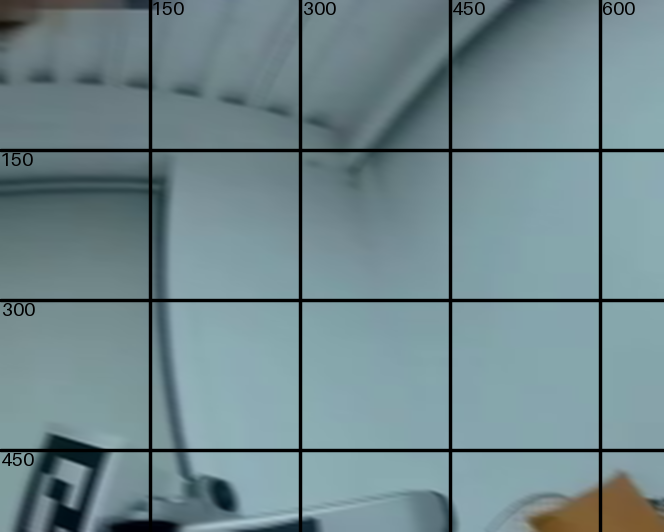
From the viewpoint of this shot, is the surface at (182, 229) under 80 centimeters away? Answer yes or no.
No.
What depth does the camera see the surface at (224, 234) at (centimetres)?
Approximately 185 centimeters.
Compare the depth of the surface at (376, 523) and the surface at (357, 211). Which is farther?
The surface at (357, 211).
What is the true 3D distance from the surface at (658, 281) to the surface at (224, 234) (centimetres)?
Approximately 182 centimeters.
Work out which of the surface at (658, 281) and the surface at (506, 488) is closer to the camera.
The surface at (658, 281).
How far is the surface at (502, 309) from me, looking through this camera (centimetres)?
Approximately 137 centimeters.
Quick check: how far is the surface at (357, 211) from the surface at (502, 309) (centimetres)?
Approximately 118 centimeters.
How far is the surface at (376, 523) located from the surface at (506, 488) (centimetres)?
Approximately 148 centimeters.
